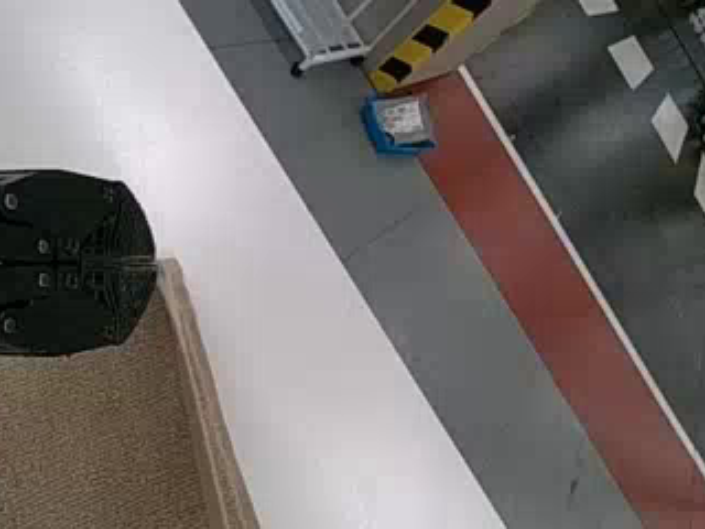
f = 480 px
### Tell me the distance between the camera and the spot at pixel (521, 430). (in meters) Number only.
1.83

### Work out how far the spot at pixel (701, 419) is from the camera's viewpoint. (in meters) Number only.
3.10

### Give the depth of the spot at pixel (419, 331) relative to the camera. (in meters) Number only.
1.65

